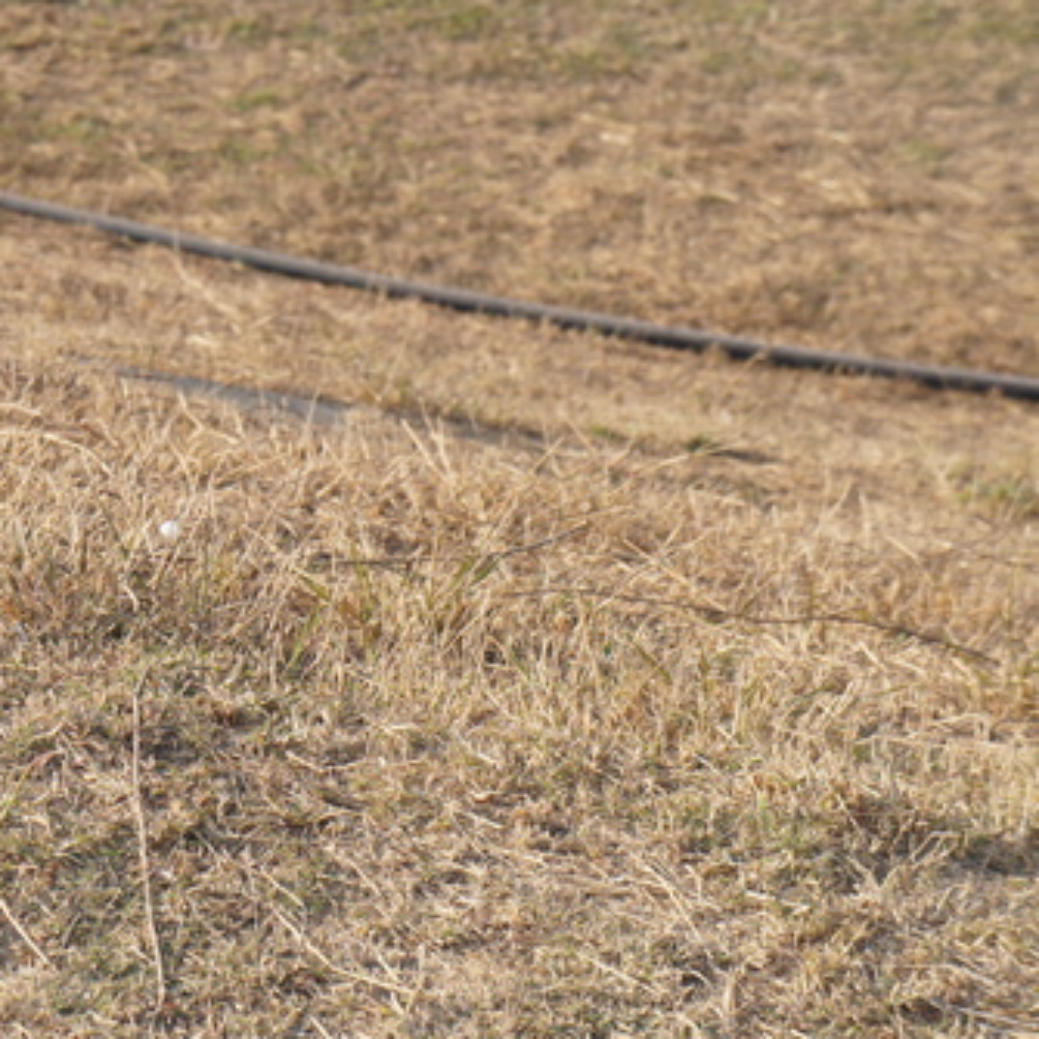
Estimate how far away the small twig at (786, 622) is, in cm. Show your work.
Edge pixels: (514, 592), (1003, 663)
Actual span ≈ 36.9 cm
Apparent span = √((1003 − 514)² + (663 − 592)²) = 494 px
Focal length ≈ 5090 px
Distance = focal length × actual span ÷ apparent span = 5090 × 36.9 ÷ 494 = 380.2 cm
